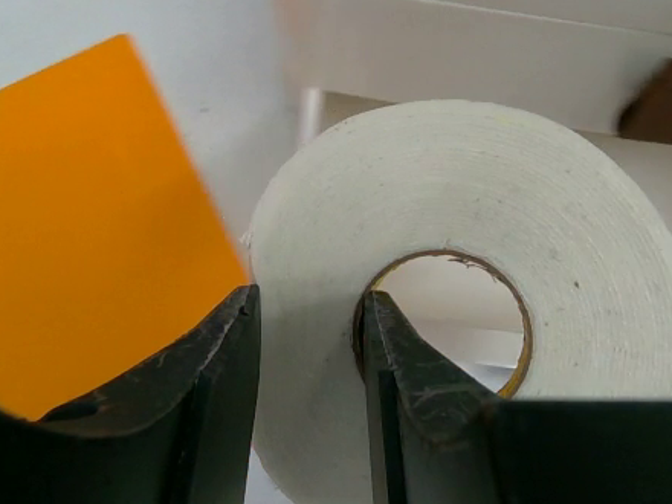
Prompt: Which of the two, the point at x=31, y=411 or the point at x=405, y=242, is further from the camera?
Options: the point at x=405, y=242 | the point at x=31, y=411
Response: the point at x=31, y=411

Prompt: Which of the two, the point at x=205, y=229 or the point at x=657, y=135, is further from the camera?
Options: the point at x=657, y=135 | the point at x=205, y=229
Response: the point at x=205, y=229

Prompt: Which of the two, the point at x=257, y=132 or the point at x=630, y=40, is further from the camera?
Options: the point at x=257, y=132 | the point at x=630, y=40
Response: the point at x=257, y=132

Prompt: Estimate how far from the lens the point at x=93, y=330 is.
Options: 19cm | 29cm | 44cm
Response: 29cm

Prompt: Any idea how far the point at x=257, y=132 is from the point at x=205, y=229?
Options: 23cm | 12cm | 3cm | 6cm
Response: 6cm

